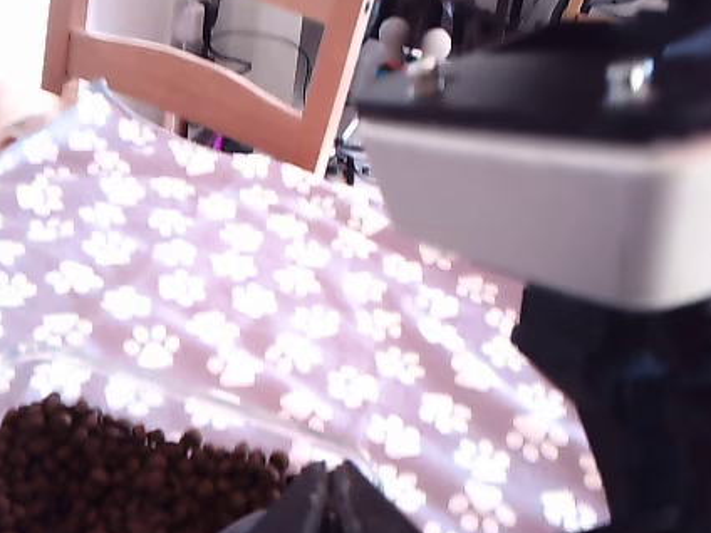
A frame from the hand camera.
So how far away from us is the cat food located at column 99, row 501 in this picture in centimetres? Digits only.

32.4

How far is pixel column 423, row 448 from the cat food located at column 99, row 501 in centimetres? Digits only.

18.3

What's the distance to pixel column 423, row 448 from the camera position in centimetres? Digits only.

42.7

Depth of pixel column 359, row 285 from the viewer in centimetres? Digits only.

54.8

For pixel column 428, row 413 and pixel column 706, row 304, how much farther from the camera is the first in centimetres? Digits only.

28.7

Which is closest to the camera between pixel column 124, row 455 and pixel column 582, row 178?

pixel column 582, row 178

